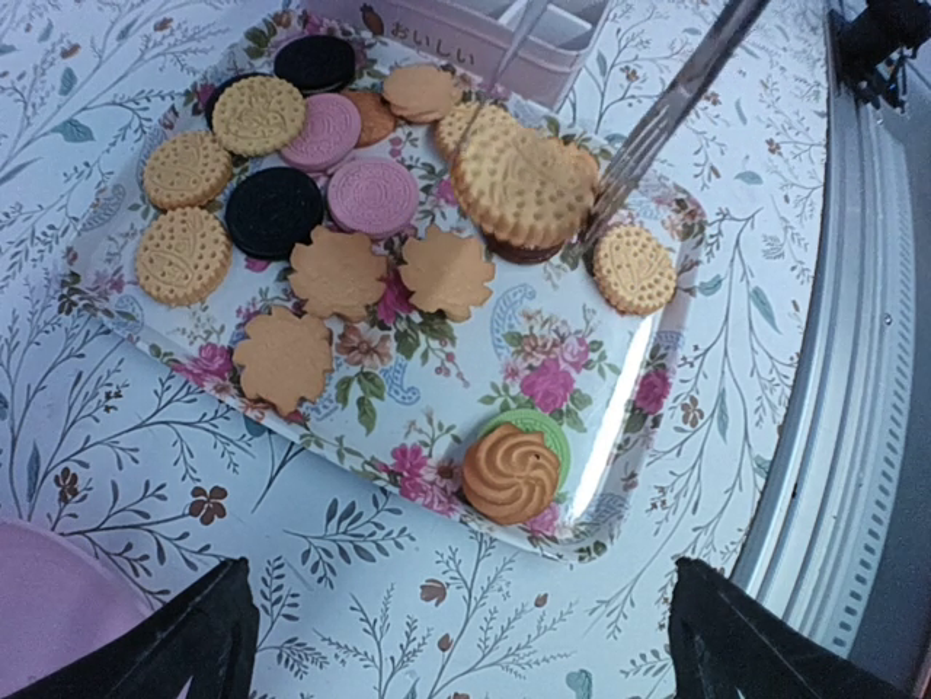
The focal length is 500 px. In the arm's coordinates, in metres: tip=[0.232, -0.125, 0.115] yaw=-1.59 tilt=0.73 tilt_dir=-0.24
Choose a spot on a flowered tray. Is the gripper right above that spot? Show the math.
Flowered tray: pixel (418, 382)
Where the gripper would land: (413, 531)
Gap right in the image ≈ 0.002 m
Gap up in the image ≈ 0.065 m
Image right, in the arm's axes = (cos(yaw), sin(yaw)) = (cos(-1.59), sin(-1.59)) = (-0.019, -1.000)
Image up, in the arm's axes = (-sin(yaw), cos(yaw)) = (1.000, -0.019)
Move = gap right * image right + gap up * image up = 0.002 * (-0.019, -1.000) + 0.065 * (1.000, -0.019) = (0.065, -0.003) m
New position = tip + move = (0.232, -0.125) + (0.065, -0.003) = (0.297, -0.128) m
Length of the move = sqrt(0.065^2 + (-0.003)^2) = 0.065 m
Lined up (within 0.02 m)? 0.065 >= 0.02, so no
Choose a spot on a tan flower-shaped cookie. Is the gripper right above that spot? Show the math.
Tan flower-shaped cookie: pixel (447, 270)
Where the gripper would land: (413, 531)
Gap right in the image ≈ 0.012 m
Gap up in the image ≈ 0.112 m
Image right, in the arm's axes = (cos(yaw), sin(yaw)) = (cos(-1.59), sin(-1.59)) = (-0.019, -1.000)
Image up, in the arm's axes = (-sin(yaw), cos(yaw)) = (1.000, -0.019)
Move = gap right * image right + gap up * image up = 0.012 * (-0.019, -1.000) + 0.112 * (1.000, -0.019) = (0.112, -0.014) m
New position = tip + move = (0.232, -0.125) + (0.112, -0.014) = (0.344, -0.139) m
Length of the move = sqrt(0.112^2 + (-0.014)^2) = 0.113 m
Lined up (within 0.02 m)? 0.113 >= 0.02, so no
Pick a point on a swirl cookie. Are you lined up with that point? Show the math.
Swirl cookie: pixel (509, 469)
Where the gripper would land: (413, 531)
Gap right in the image ≈ 0.035 m
Gap up in the image ≈ 0.027 m
Image right, in the arm's axes = (cos(yaw), sin(yaw)) = (cos(-1.59), sin(-1.59)) = (-0.019, -1.000)
Image up, in the arm's axes = (-sin(yaw), cos(yaw)) = (1.000, -0.019)
Move = gap right * image right + gap up * image up = 0.035 * (-0.019, -1.000) + 0.027 * (1.000, -0.019) = (0.026, -0.036) m
New position = tip + move = (0.232, -0.125) + (0.026, -0.036) = (0.258, -0.161) m
Length of the move = sqrt(0.026^2 + (-0.036)^2) = 0.044 m
Lined up (within 0.02 m)? 0.044 >= 0.02, so no
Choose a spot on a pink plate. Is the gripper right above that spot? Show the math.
Pink plate: pixel (66, 605)
Where the gripper would land: (413, 531)
Gap right in the image ≈ -0.164 m
Gap up in the image ≈ -0.049 m
Image right, in the arm's axes = (cos(yaw), sin(yaw)) = (cos(-1.59), sin(-1.59)) = (-0.019, -1.000)
Image up, in the arm's axes = (-sin(yaw), cos(yaw)) = (1.000, -0.019)
Move = gap right * image right + gap up * image up = -0.164 * (-0.019, -1.000) + (-0.049) * (1.000, -0.019) = (-0.046, 0.165) m
New position = tip + move = (0.232, -0.125) + (-0.046, 0.165) = (0.186, 0.040) m
Length of the move = sqrt((-0.046)^2 + 0.165^2) = 0.171 m
Lined up (within 0.02 m)? 0.171 >= 0.02, so no
